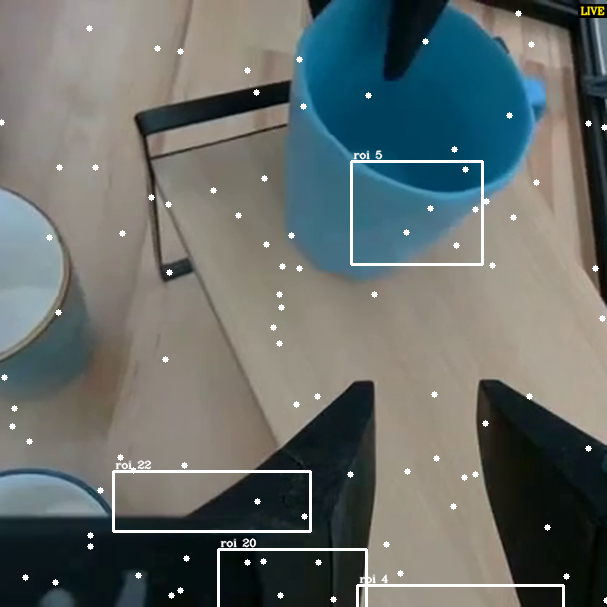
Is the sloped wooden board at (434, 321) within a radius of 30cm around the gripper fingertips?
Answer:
yes
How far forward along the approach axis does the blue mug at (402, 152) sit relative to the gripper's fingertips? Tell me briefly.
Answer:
Still 18.1cm.
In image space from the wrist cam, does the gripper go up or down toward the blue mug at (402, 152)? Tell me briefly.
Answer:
Up, in the camera frame.
